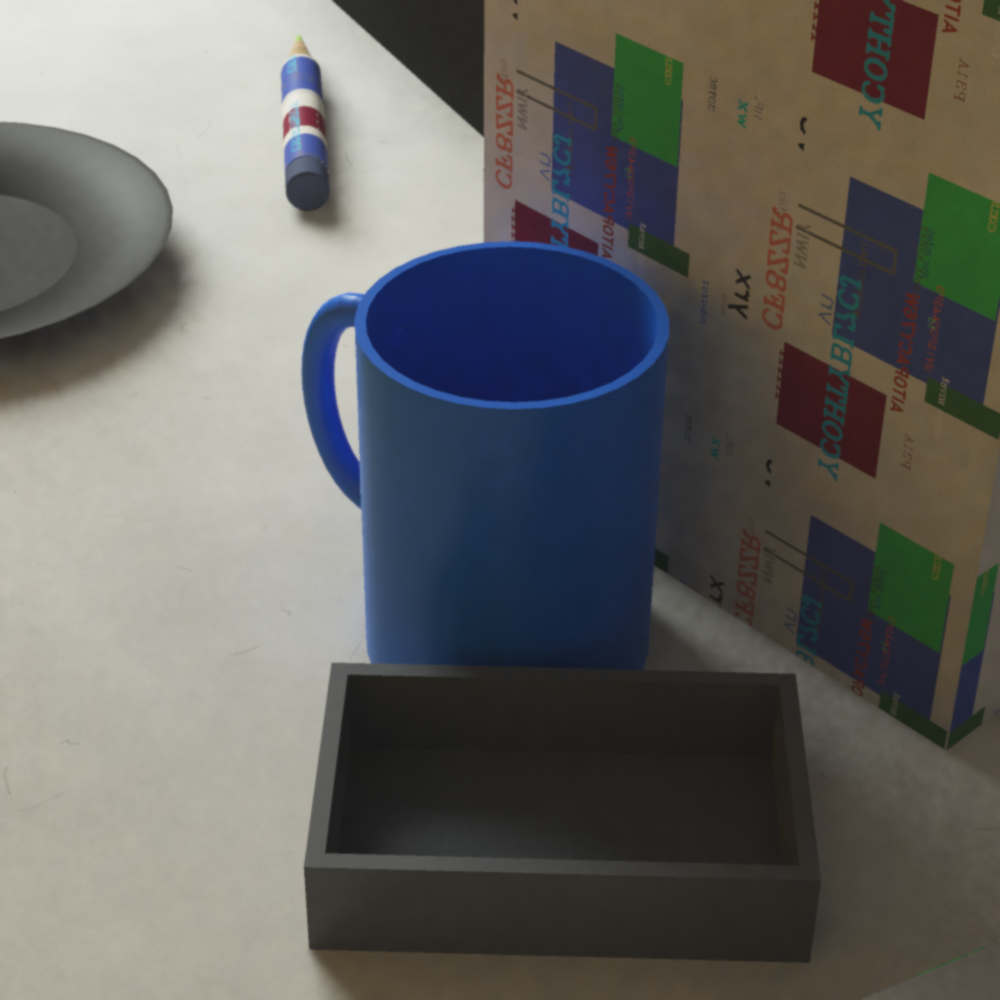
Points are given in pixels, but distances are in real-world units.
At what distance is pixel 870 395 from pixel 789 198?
0.056 meters

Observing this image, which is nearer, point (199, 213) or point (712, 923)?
point (712, 923)

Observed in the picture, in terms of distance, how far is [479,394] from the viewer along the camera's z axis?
646 mm

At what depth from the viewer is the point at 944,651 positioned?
0.597 m

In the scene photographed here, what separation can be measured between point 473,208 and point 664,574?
237 mm

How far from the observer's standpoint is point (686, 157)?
0.593 metres

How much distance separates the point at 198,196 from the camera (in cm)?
86.6

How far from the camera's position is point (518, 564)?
58.2 cm

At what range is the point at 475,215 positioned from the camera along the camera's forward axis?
85.6cm

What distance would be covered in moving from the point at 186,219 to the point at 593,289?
0.924 feet

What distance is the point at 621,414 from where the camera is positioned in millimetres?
567

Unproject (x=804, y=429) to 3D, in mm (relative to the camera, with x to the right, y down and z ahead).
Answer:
(84, -19, 602)

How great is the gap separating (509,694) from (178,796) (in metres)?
0.094

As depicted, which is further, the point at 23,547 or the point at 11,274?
the point at 11,274

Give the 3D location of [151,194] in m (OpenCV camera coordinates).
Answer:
(-0.133, -0.116, 0.835)

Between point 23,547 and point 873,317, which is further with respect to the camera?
point 23,547

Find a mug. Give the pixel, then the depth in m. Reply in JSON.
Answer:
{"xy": [494, 481], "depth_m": 0.566}

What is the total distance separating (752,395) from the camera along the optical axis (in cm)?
61.2
